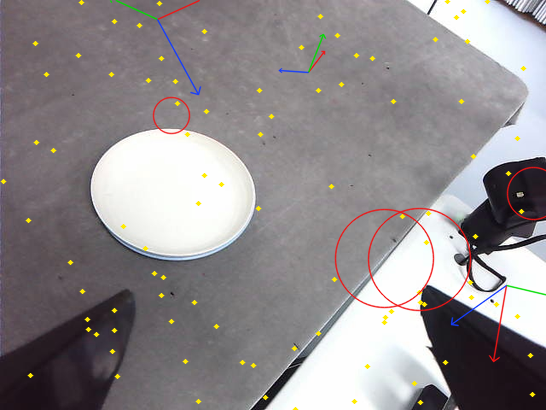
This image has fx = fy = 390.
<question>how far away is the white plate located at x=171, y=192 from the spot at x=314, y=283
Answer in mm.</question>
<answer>225</answer>
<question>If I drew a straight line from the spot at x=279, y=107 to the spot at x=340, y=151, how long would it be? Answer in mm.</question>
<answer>133</answer>
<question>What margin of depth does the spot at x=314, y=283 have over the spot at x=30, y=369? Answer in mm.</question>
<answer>425</answer>
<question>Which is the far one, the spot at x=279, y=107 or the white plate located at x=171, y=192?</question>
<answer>spot at x=279, y=107</answer>
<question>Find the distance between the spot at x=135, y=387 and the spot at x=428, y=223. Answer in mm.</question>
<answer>454</answer>
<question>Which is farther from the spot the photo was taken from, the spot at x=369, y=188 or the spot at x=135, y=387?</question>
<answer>spot at x=369, y=188</answer>
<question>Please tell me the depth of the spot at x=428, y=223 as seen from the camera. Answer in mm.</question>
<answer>596</answer>
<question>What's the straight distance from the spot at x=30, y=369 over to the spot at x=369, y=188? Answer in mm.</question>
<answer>574</answer>
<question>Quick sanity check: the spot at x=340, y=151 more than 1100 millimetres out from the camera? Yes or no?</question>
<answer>No.</answer>
